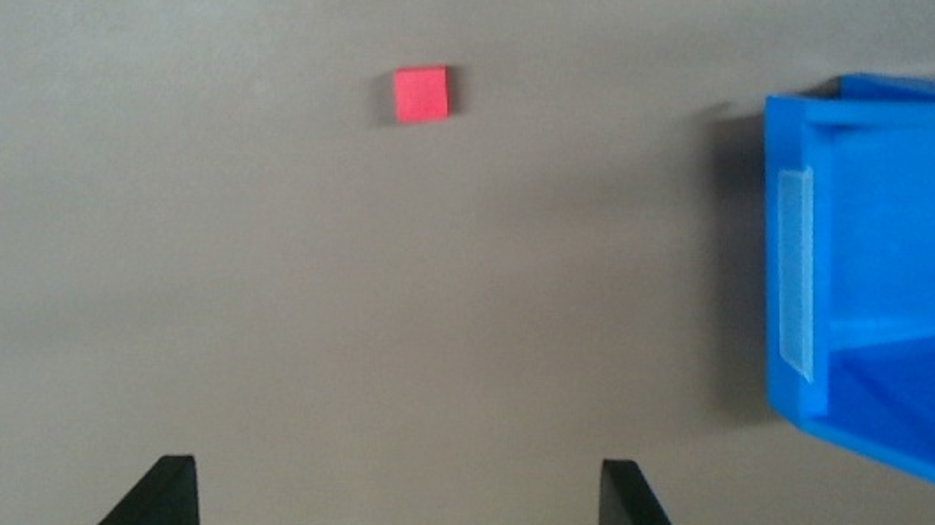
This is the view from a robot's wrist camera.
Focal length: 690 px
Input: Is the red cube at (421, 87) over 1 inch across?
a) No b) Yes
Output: b
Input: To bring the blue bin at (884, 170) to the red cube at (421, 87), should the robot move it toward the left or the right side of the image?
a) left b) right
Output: a
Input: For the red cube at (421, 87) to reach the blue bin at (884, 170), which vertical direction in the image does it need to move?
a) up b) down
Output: b
